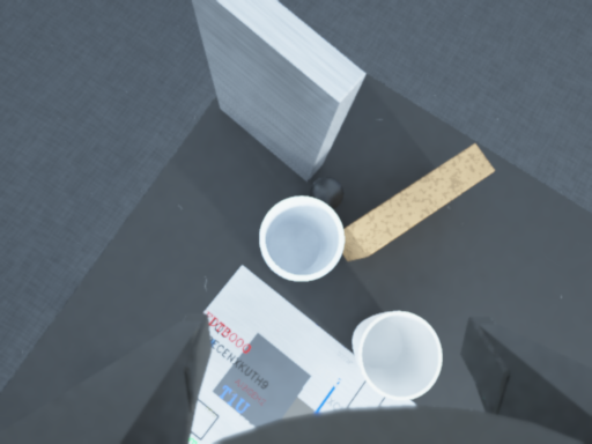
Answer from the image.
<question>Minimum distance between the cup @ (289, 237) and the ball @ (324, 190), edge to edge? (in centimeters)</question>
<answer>1.3 centimeters</answer>
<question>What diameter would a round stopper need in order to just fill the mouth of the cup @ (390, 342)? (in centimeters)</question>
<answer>5.6 centimeters</answer>
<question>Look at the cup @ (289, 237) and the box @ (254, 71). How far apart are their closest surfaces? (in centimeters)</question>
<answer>3.2 centimeters</answer>
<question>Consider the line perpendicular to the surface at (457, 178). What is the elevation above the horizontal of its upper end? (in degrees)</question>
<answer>90°</answer>
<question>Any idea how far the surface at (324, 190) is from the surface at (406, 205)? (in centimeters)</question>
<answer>7.0 centimeters</answer>
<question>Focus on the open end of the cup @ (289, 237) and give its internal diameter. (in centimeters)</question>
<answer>5.1 centimeters</answer>
